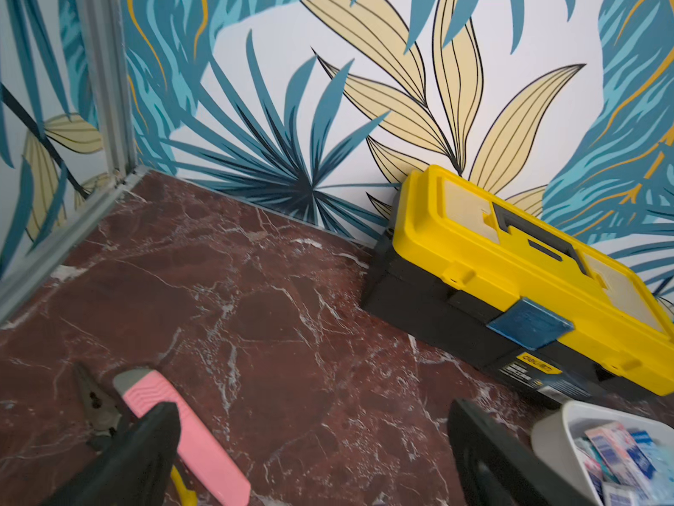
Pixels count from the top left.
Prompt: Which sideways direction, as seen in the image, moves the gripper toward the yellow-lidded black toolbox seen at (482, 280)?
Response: Right

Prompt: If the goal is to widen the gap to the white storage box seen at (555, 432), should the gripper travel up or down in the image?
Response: Up

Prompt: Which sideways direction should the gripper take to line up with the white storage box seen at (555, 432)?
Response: Right

